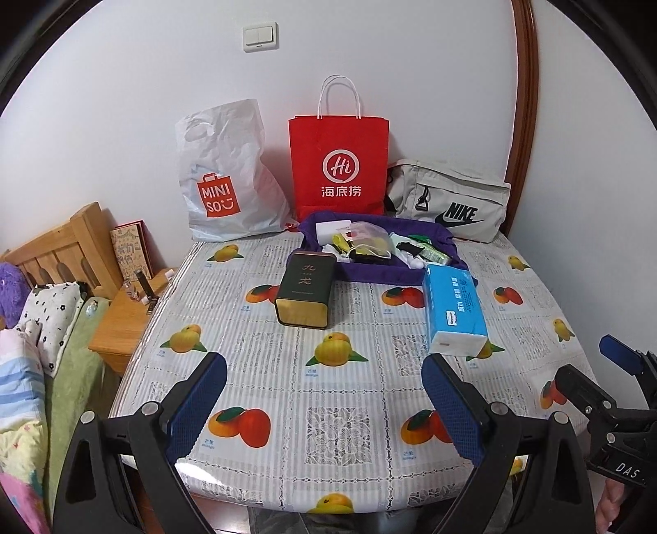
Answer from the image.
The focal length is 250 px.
[request] Estimate how far from the lens the surface at (403, 185) is.
[reply] about 577 millimeters
[request] Which is at less depth: the surface at (142, 392) or the surface at (275, 500)?
[reply] the surface at (275, 500)
[request] From where this photo was taken, how far away is the surface at (428, 460)?
[reply] about 234 millimeters
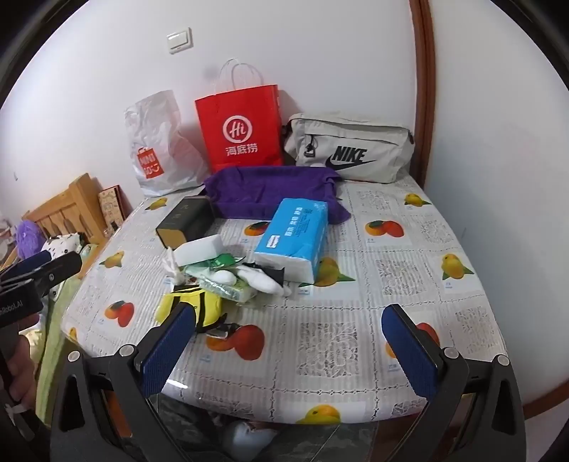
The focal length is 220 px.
[request] Estimate how far from the lens the surface at (170, 351) is.
[reply] about 75 millimeters
[request] Which is at less depth: the surface at (385, 200) or the surface at (380, 402)?
[reply] the surface at (380, 402)
[request] From where this photo was taken, how far away is the surface at (213, 312)?
[reply] about 275 millimeters
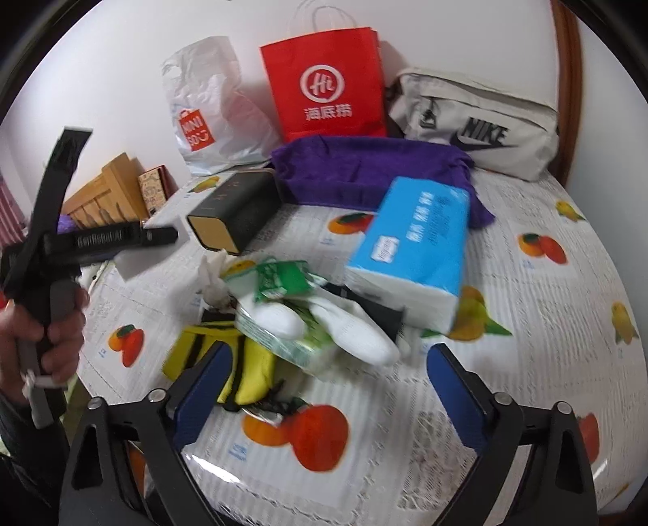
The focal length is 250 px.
[request] Estimate how far from the lens the surface at (297, 166) is.
[reply] about 440 millimeters
[request] Which is at less depth: the surface at (336, 202) or the surface at (493, 301)?
[reply] the surface at (493, 301)
[request] From where this photo was taken, how far away is the surface at (197, 113)?
[reply] about 380 millimeters
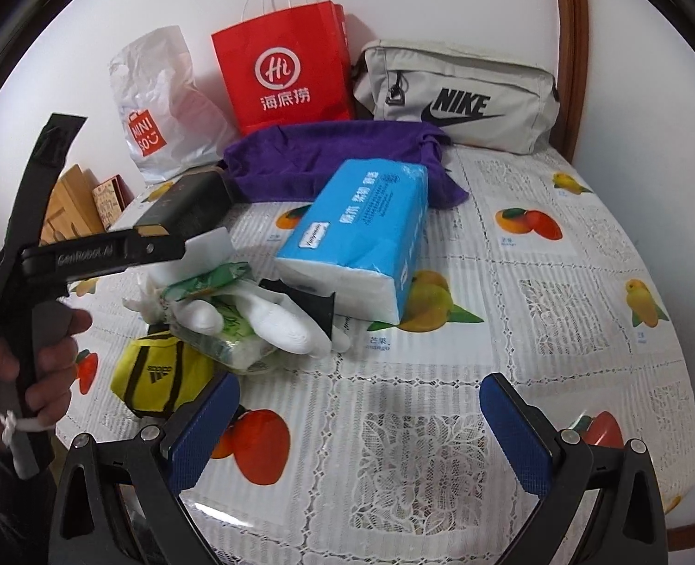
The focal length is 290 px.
[request] Estimate how far from the lens the surface at (118, 264) is.
[reply] about 122 millimeters
[request] From where this photo was taken, how far away is the surface at (272, 324)?
[reply] about 156 millimeters
